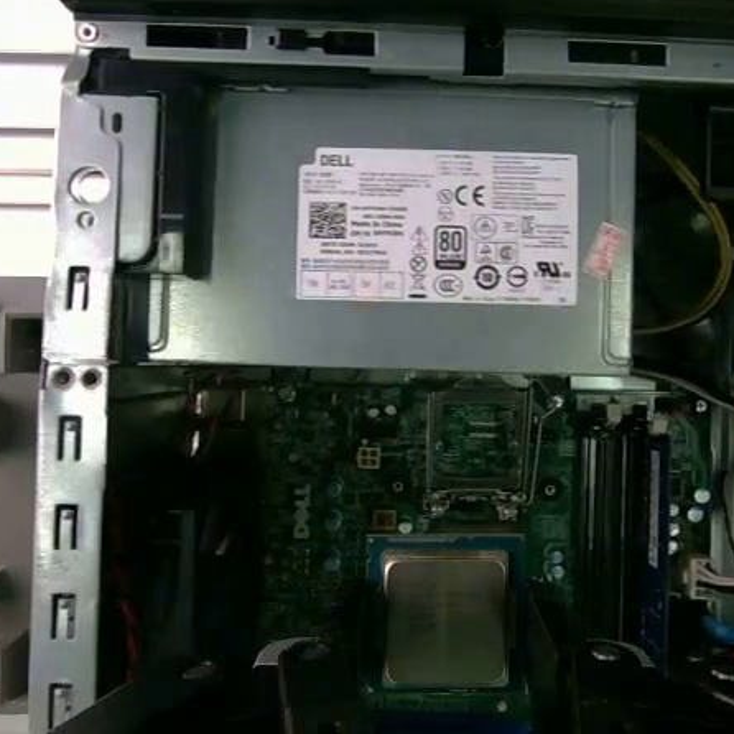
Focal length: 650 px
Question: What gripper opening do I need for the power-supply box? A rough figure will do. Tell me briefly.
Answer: The width of the power-supply box is 3 inches.

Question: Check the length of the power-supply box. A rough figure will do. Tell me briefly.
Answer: The physical length of the power-supply box comes to roughly 5 inches.

